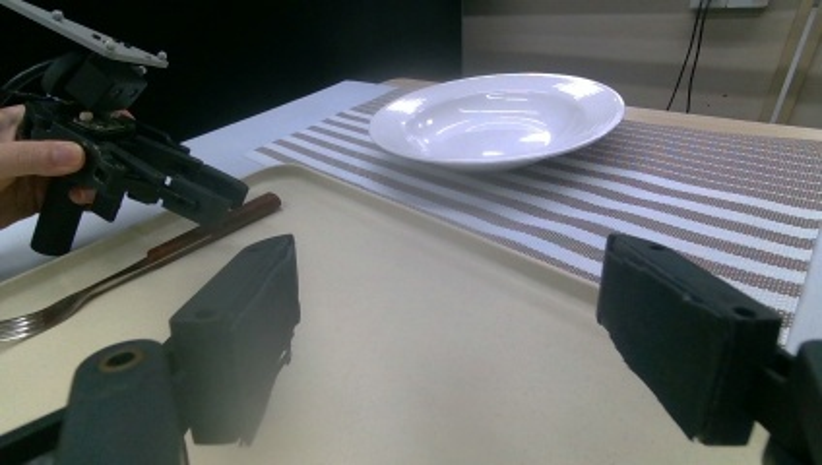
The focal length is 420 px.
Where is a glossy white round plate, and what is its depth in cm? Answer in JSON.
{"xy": [499, 117], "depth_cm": 41.2}
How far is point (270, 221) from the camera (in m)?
0.32
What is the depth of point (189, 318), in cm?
6.4
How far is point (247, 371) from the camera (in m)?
0.07
